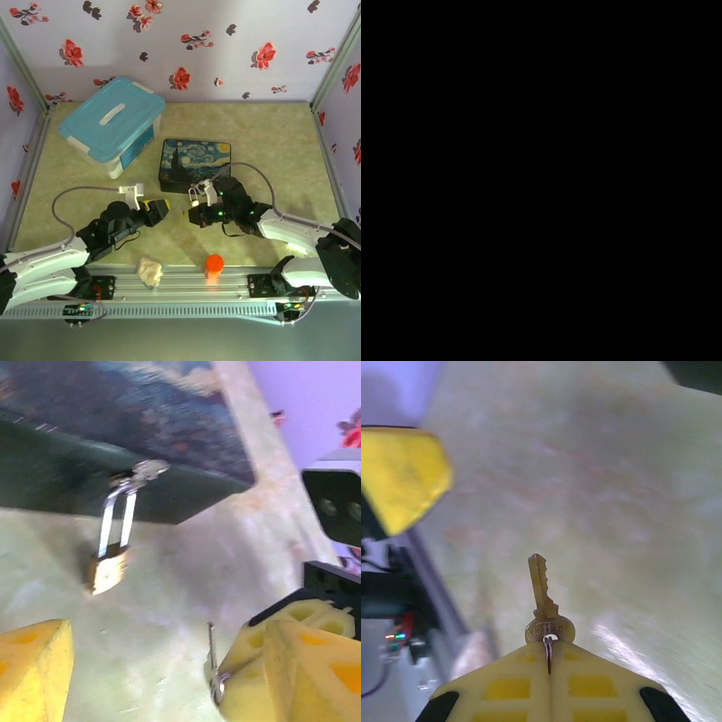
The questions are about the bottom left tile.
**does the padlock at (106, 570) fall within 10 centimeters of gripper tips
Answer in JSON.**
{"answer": false}

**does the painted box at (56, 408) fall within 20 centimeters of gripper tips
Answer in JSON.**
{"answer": true}

